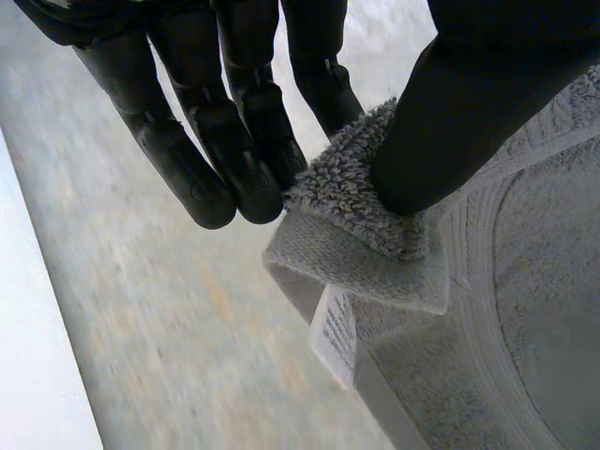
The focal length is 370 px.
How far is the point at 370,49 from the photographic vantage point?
0.614 meters

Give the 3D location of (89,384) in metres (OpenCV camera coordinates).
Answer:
(-0.316, 0.235, 0.545)

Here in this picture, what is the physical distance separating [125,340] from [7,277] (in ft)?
0.738

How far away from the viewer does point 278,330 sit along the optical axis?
1.705 feet

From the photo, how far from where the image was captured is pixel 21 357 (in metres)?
0.556

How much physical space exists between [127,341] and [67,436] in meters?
0.145

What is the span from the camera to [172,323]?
0.555 m

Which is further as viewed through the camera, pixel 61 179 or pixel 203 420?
pixel 61 179

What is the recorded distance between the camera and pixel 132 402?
52.5cm

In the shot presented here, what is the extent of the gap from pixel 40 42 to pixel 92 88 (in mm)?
194

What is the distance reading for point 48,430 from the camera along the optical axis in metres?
0.519

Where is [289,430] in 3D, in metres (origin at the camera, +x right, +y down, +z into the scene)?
(-0.015, 0.263, 0.475)

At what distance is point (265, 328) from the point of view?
0.523 metres

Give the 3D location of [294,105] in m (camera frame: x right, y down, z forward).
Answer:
(-0.010, -0.209, 0.625)

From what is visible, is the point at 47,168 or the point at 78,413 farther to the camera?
the point at 47,168

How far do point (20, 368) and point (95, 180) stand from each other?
0.321 metres

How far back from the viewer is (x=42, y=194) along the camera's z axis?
67.3cm

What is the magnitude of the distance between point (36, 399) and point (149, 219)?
308mm

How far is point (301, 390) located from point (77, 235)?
0.459 m

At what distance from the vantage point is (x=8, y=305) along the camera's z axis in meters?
0.569
